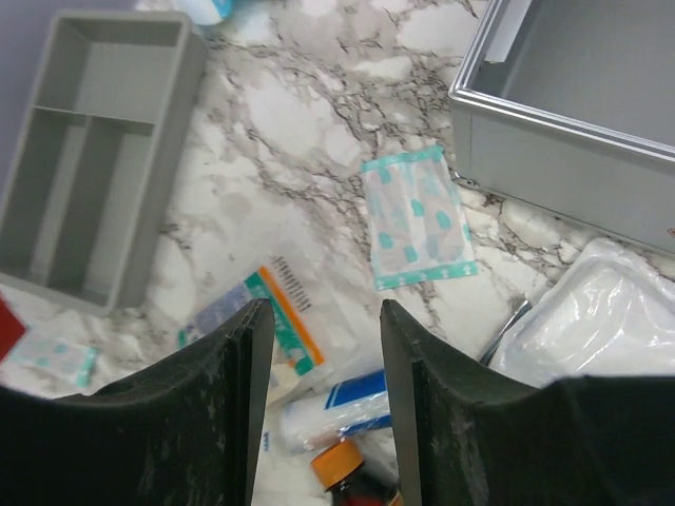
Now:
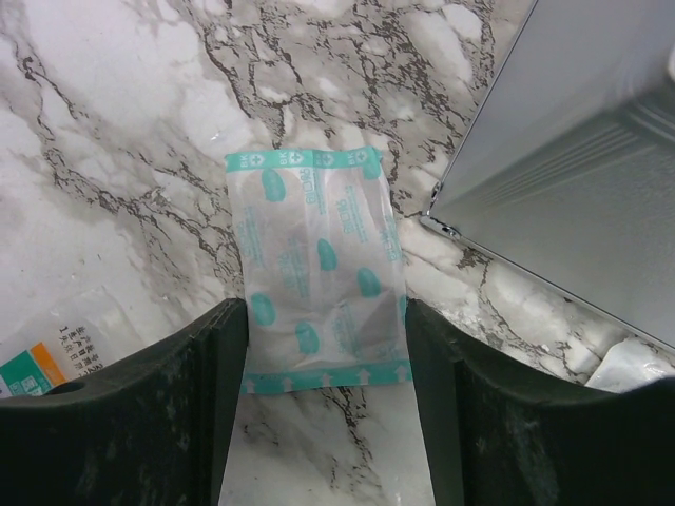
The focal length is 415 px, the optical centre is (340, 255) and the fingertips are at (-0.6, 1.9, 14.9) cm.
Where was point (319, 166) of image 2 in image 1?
[408, 161]
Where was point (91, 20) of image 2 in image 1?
[278, 106]
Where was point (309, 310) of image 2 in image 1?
[410, 238]
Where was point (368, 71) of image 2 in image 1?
[421, 104]
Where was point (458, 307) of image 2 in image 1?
[485, 229]
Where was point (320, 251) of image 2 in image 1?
[413, 206]
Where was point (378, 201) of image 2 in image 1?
[442, 174]
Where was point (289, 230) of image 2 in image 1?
[395, 197]
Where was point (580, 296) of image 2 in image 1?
[565, 214]
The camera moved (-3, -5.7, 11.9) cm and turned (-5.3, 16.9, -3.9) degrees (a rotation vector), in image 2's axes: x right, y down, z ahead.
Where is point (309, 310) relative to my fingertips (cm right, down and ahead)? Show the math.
Same point in image 1: (410, 238)
Lens distortion: small
Without the rotation = (410, 238) rotated by (5.3, -16.9, 3.9) degrees = (289, 200)
Parallax in y = 200 − 310 = -110 px
Pixels from centre = 200 − 255 = -55 px
Depth = (focal length × move down − pixels from centre × move ahead) / parallax = (415 × (-5.7) − (-55) × 11.9) / (-110) = (-2365.5 − (-654.5)) / (-110) = -1711 / (-110) = 15.6 cm
Right of the camera = (x − centre x) × depth / focal length = (309 − 340) × 15.6 / 415 = -1.2 cm
Down from the camera = (y − centre y) × depth / focal length = (310 − 255) × 15.6 / 415 = 2.1 cm
From the fingertips = (right, down, depth) − fingertips = (-1.2, 2.1, 15.6) − (-0.6, 1.9, 14.9) = (-0.6, 0.2, 0.7) cm
Between the fingers? yes
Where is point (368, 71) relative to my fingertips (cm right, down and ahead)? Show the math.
Same point in image 1: (421, 104)
Lens distortion: small
Without the rotation = (421, 104) rotated by (5.3, -16.9, 3.9) degrees = (310, 64)
Parallax in x = 310 − 368 = -58 px
Pixels from centre = 310 − 340 = -30 px
Depth = (focal length × move right − pixels from centre × move ahead) / parallax = (415 × (-3) − (-30) × 11.9) / (-58) = (-1245 − (-357)) / (-58) = -888 / (-58) = 15.3 cm
Right of the camera = (x − centre x) × depth / focal length = (368 − 340) × 15.3 / 415 = 1.0 cm
Down from the camera = (y − centre y) × depth / focal length = (71 − 255) × 15.3 / 415 = -6.8 cm
From the fingertips = (right, down, depth) − fingertips = (1.0, -6.8, 15.3) − (-0.6, 1.9, 14.9) = (1.6, -8.7, 0.4) cm
Between the fingers? no
